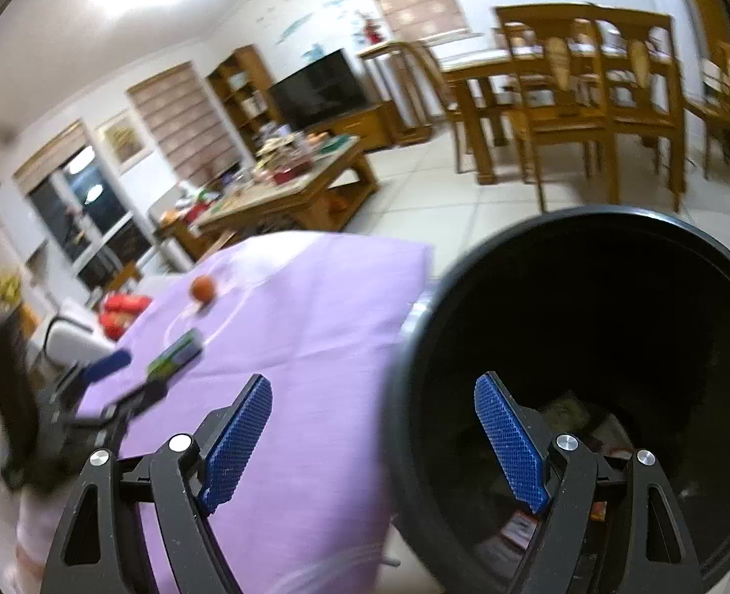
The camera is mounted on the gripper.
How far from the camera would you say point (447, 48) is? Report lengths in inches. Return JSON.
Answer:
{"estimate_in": 92.3}
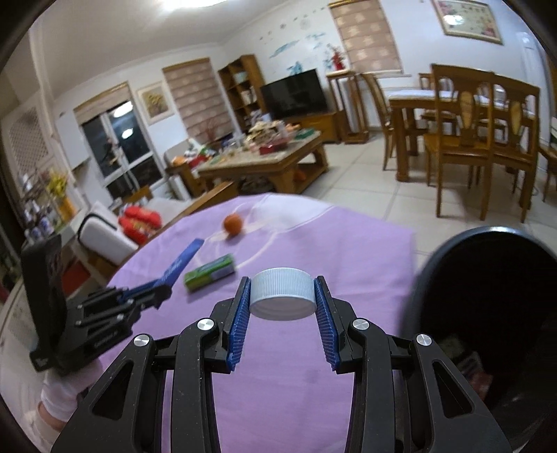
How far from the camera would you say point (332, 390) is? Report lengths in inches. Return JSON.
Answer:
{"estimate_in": 5.8}
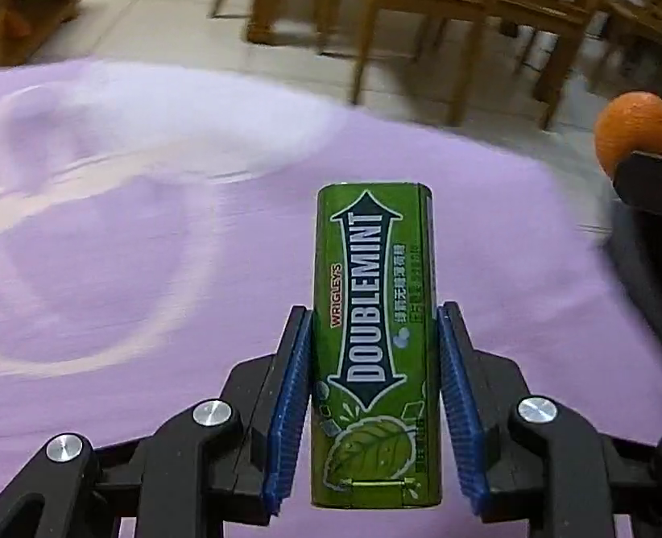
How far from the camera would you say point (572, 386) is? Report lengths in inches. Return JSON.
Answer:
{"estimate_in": 7.4}
